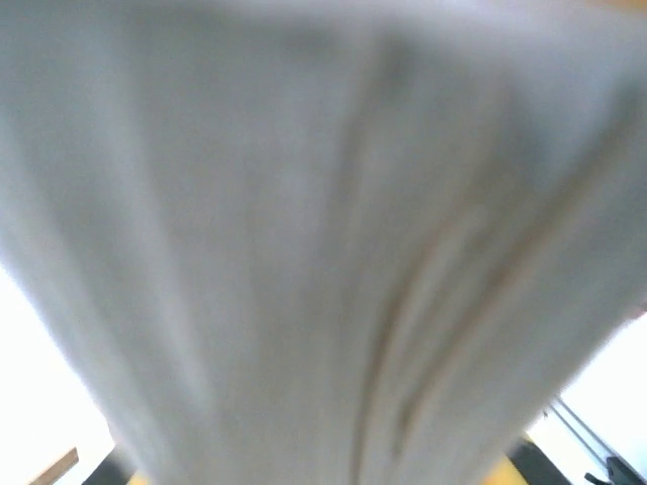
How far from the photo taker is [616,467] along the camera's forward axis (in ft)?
1.536

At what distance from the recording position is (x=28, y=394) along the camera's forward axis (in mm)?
522

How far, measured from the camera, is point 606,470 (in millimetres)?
502
